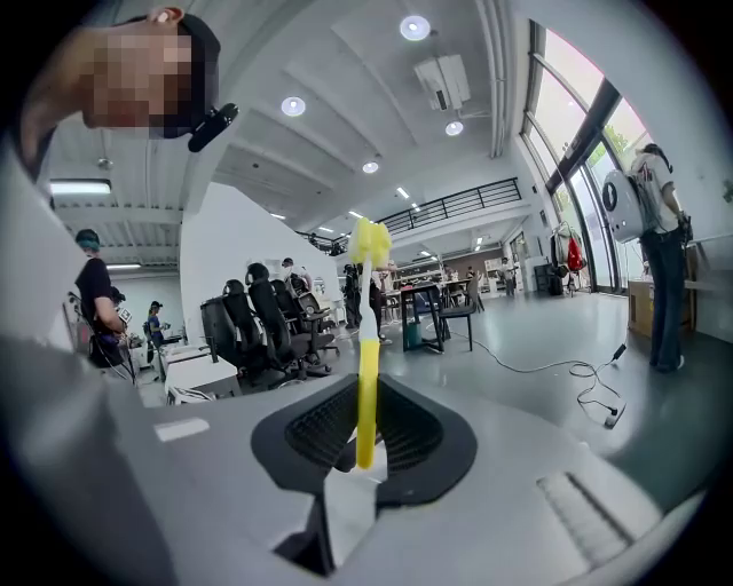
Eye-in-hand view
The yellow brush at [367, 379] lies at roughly 0.10 m from the camera.
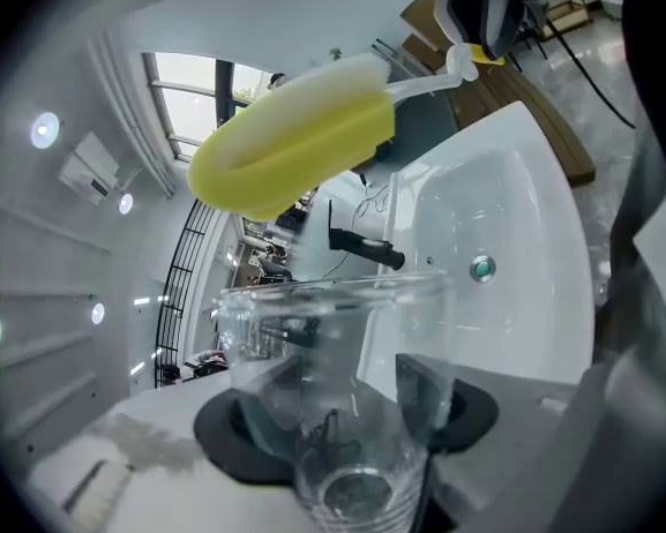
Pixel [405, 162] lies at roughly 1.37 m from the camera.
